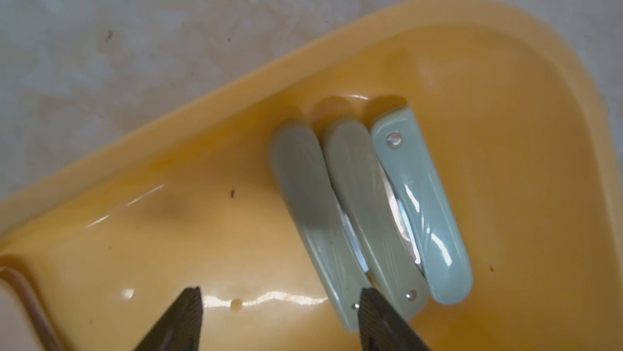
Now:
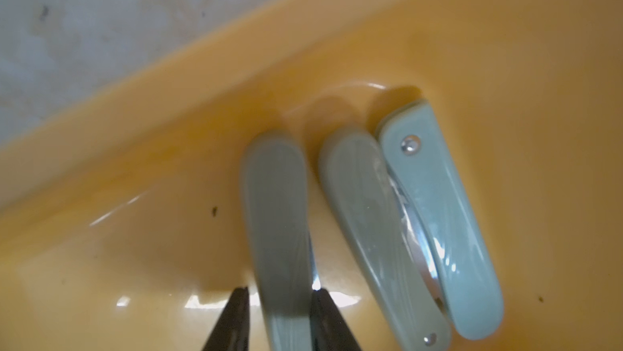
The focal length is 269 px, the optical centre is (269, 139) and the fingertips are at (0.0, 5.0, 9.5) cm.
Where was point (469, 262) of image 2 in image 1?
[442, 238]
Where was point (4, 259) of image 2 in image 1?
[63, 228]
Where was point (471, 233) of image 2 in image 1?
[443, 214]
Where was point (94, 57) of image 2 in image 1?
[144, 70]
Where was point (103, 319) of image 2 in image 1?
[139, 280]
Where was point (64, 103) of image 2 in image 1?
[120, 105]
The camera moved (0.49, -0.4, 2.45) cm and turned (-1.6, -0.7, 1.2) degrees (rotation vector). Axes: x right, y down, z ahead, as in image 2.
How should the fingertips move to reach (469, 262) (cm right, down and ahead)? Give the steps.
In image 1: (442, 238)
Lens distortion: small
Without the rotation = (442, 238) rotated by (1.6, 0.7, -1.2) degrees = (447, 227)
Parallax in y = 227 - 262 = -35 px
Pixels from centre = 227 - 139 = 88 px
Depth = (focal length · move down - pixels from centre · move ahead) / parallax = (269 · (-0.4) - 88 · 2.45) / (-35) = (-107.6 - 215.6) / (-35) = -323.2 / (-35) = 9.2 cm
Right of the camera ≈ 6.9 cm
Down from the camera ≈ 4.0 cm
Offset = (right, down, depth) - fingertips = (6.9, 4.0, 9.2) - (0.0, 5.0, 9.5) = (6.9, -1.0, -0.3) cm
Between the fingers? no
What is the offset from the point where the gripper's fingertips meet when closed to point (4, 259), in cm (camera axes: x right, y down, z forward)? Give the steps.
In image 1: (63, 228)
Lens distortion: small
Without the rotation = (63, 228) rotated by (1.6, 0.7, -1.2) degrees = (72, 223)
Parallax in x = 72 - 4 = 68 px
Pixels from centre = 72 - 269 = -197 px
Depth = (focal length · move right - pixels from centre · move ahead) / parallax = (269 · 0.49 - (-197) · 2.45) / 68 = (131.81 - (-482.65)) / 68 = 614.46 / 68 = 9.0 cm
Right of the camera ≈ -9.0 cm
Down from the camera ≈ 3.8 cm
Offset = (right, down, depth) - fingertips = (-9.0, 3.8, 9.0) - (0.0, 5.0, 9.5) = (-9.0, -1.2, -0.5) cm
Between the fingers? no
